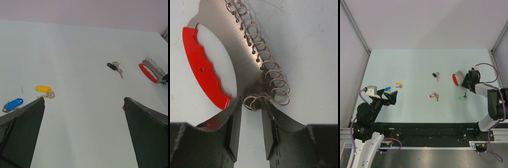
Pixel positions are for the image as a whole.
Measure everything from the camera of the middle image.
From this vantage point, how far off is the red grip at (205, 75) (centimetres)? 17.5 cm.
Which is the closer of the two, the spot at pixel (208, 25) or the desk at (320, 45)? The desk at (320, 45).
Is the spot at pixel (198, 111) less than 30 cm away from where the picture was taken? Yes.
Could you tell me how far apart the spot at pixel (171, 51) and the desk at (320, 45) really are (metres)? 0.191 m.
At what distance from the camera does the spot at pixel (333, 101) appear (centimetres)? 14.0 cm.
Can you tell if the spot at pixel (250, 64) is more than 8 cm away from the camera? Yes.
